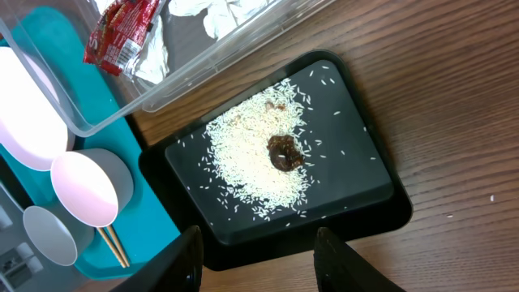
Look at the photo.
- Horizontal alignment with the small white cup seen at (91,174) requires moving which way, left or right?
- Left
- By how much should the gripper move forward to bring its tips level with the teal tray seen at (147,230), in millimetres?
- 258 millimeters
- In which direction and by how much should the end effector translate sideways to align with the teal tray seen at (147,230), in millimetres?
- 181 millimeters left
- Please estimate how far the small white cup seen at (91,174) lies ahead of the gripper tips along its pointing axis. [millimetres]
- 261 millimeters
